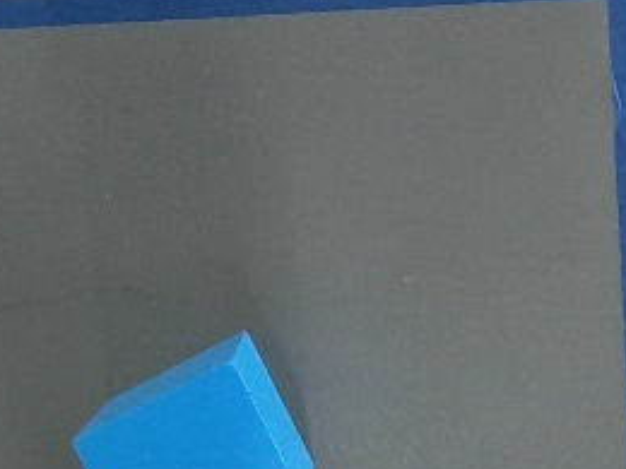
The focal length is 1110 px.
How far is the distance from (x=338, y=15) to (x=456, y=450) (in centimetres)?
14.6

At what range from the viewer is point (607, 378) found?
36.2 cm

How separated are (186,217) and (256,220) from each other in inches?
0.89

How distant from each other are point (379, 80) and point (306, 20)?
0.030m

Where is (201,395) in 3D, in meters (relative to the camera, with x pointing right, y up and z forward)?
(-0.031, -0.044, 0.312)

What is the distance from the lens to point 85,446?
0.315 m

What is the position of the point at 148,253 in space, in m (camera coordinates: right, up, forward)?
(-0.053, -0.006, 0.362)

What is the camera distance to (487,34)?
35.4 cm

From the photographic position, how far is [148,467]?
31.5 cm

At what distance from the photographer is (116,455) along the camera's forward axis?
315 mm

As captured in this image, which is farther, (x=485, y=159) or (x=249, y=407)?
(x=485, y=159)

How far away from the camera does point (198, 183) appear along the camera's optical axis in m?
0.360

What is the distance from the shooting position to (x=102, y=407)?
36.0 cm

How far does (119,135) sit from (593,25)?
15.7 cm

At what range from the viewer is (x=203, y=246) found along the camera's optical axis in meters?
0.361

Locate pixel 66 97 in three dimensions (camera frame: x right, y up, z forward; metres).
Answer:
(-0.080, 0.045, 0.358)

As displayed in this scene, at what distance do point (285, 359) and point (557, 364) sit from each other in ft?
0.287

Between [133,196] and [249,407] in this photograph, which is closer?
[249,407]

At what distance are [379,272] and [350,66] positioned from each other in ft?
0.222

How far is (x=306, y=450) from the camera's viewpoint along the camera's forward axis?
0.366m
